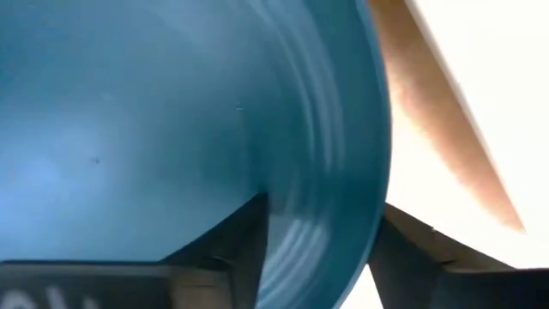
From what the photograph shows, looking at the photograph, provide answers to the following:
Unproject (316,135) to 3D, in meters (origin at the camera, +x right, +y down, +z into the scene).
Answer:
(0.013, -0.007, 0.090)

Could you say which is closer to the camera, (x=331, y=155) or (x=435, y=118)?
(x=331, y=155)

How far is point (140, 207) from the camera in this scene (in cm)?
10.6

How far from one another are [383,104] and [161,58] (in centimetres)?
7.0

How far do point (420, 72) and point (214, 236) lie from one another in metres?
0.095

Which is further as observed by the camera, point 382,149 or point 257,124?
point 257,124

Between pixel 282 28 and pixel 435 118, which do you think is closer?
pixel 282 28

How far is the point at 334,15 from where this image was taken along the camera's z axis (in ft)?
0.238

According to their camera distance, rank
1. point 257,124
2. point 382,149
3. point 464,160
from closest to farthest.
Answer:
point 382,149 → point 257,124 → point 464,160

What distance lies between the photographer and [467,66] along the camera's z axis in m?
0.105

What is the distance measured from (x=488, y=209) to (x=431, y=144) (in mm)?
47

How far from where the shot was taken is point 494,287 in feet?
0.136

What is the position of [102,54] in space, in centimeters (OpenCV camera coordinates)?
(-5.6, -3.3, 8.9)

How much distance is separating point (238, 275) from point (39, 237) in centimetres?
9.7

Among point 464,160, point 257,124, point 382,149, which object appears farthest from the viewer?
point 464,160

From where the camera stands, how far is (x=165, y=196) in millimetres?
105

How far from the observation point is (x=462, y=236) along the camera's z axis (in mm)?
131

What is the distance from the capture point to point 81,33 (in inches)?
3.39

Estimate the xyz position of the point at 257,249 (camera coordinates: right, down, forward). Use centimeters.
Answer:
(-0.6, 2.7, 8.1)

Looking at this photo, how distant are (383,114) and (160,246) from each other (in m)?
0.097

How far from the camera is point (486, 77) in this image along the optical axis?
10.7 cm

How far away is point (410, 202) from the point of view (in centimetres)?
12.4
